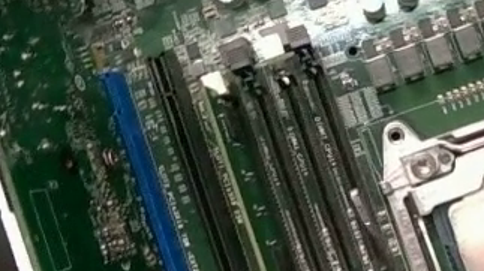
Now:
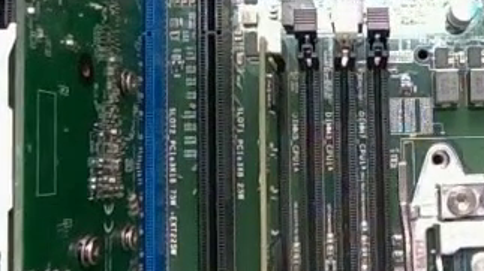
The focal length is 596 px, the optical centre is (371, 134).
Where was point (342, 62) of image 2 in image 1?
[284, 81]
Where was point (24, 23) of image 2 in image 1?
[1, 144]
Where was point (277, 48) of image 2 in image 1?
[223, 89]
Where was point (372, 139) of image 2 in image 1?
[331, 139]
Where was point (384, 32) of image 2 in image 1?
[307, 46]
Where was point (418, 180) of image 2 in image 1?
[383, 159]
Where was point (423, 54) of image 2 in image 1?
[353, 51]
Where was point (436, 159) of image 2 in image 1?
[394, 136]
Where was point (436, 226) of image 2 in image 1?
[410, 194]
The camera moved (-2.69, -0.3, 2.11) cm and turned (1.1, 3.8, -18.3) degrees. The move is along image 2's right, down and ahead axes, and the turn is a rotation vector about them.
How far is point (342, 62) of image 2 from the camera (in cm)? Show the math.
Same point in image 1: (284, 81)
Lens distortion: small
With the camera's turn undone = (284, 81) rotated by (-1.1, -3.8, 18.3) degrees = (264, 61)
Parallax in x = 264 - 342 = -78 px
Pixels from centre = 264 - 371 = -107 px
Depth = (focal length * move right - pixels from centre * move ahead) / parallax = (596 * (-2.69) - (-107) * 2.11) / (-78) = (-1603.24 - (-225.77)) / (-78) = -1377.47 / (-78) = 17.7 cm
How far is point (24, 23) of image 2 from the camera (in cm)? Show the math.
Same point in image 1: (1, 144)
Lens distortion: small
With the camera's turn undone = (1, 144) rotated by (-1.1, -3.8, 18.3) degrees = (-40, 28)
Parallax in x = -40 - 24 = -64 px
Pixels from centre = -40 - 371 = -411 px
Depth = (focal length * move right - pixels from centre * move ahead) / parallax = (596 * (-2.69) - (-411) * 2.11) / (-64) = (-1603.24 - (-867.21)) / (-64) = -736.03 / (-64) = 11.5 cm
